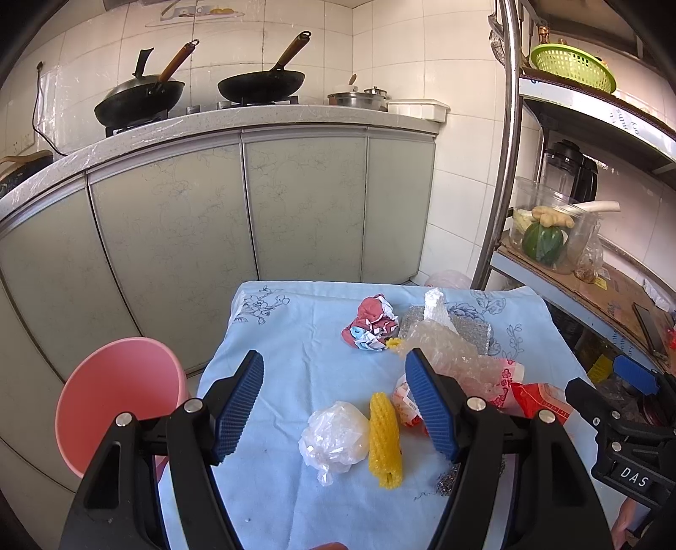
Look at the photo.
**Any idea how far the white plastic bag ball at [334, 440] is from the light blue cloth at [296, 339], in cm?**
16.3 cm.

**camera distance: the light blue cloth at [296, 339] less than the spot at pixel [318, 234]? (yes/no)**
Yes.

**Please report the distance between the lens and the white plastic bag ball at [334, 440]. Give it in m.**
0.174 m.

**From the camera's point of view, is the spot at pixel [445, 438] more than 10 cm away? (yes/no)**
No.

